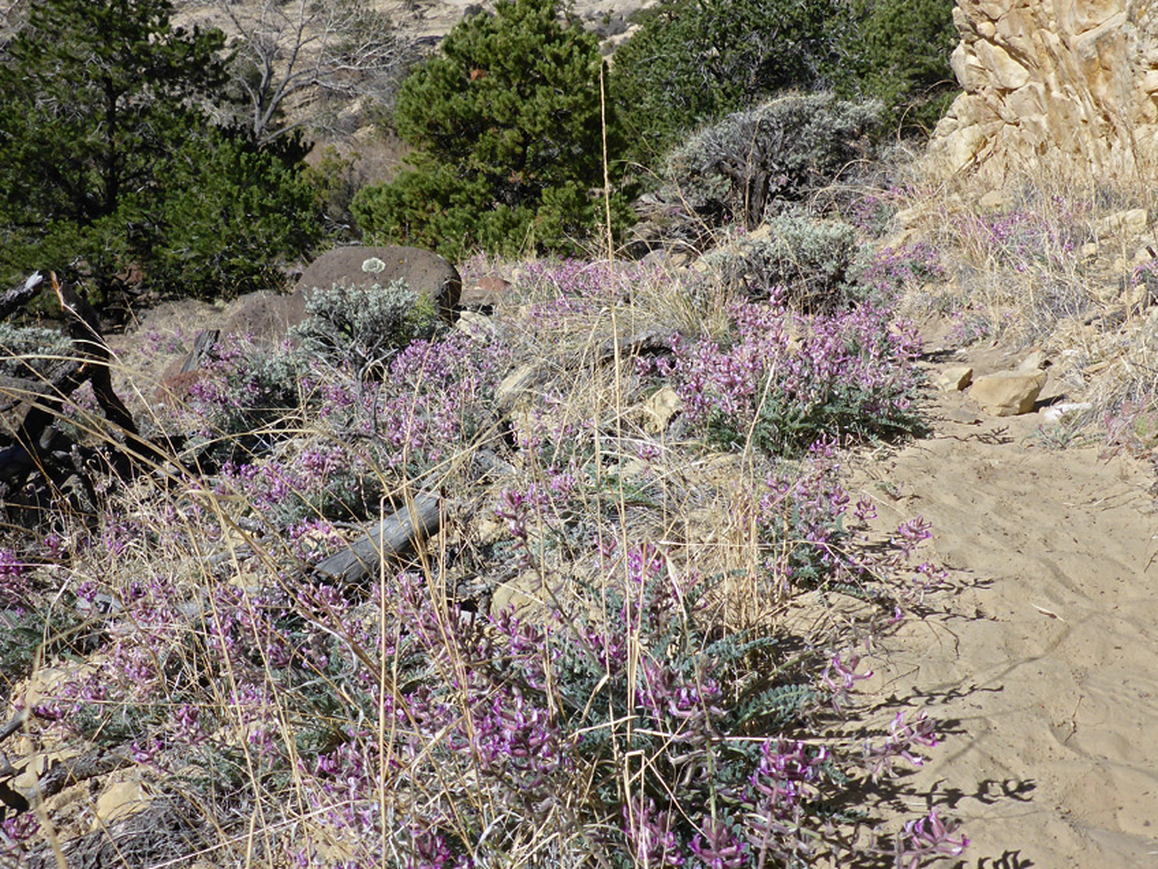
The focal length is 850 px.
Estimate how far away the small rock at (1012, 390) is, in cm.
359.4
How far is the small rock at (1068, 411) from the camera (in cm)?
344.7
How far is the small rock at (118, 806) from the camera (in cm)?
229.5
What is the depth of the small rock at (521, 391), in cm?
407.6
